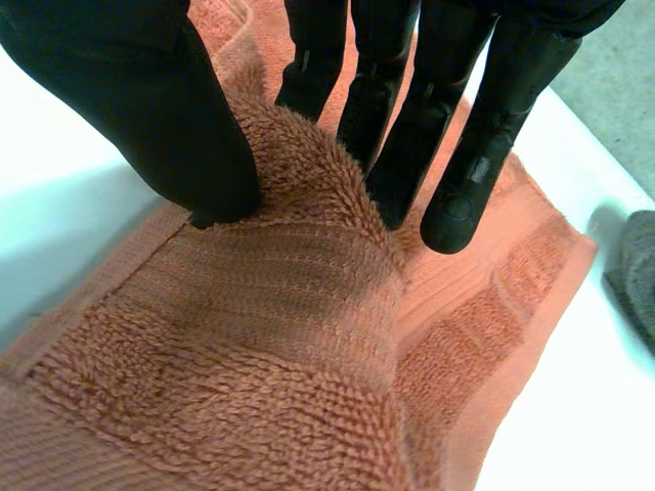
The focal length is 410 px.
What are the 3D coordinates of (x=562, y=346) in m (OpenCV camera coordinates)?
(0.129, 0.056, 0.216)

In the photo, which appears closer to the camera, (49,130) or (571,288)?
(49,130)

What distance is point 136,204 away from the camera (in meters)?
0.128

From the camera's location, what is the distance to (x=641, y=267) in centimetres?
25.8

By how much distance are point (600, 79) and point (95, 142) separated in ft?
2.240

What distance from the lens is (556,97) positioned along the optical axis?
23.56 inches

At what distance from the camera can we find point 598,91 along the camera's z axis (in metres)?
0.583

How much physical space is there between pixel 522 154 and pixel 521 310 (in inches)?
7.34

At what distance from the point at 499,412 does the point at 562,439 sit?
3.8cm

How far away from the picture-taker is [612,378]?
0.226m

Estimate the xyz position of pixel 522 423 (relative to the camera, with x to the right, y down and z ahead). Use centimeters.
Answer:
(8.4, 7.7, 16.9)

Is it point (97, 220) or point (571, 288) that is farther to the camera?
point (571, 288)

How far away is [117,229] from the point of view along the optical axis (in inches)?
4.77

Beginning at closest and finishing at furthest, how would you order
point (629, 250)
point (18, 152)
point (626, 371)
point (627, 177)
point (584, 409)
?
1. point (18, 152)
2. point (584, 409)
3. point (626, 371)
4. point (629, 250)
5. point (627, 177)

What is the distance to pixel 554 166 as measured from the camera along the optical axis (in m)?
0.382

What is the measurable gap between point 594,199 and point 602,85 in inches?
11.64

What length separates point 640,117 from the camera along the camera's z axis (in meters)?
0.564

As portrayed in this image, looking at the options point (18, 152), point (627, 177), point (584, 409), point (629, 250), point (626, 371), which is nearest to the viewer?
point (18, 152)

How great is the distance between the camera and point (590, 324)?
0.808 feet

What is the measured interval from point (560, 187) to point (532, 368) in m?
0.226

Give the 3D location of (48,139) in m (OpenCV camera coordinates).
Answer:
(-0.085, -0.032, 0.123)

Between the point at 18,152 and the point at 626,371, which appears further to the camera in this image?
the point at 626,371

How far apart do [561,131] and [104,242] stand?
0.523 meters
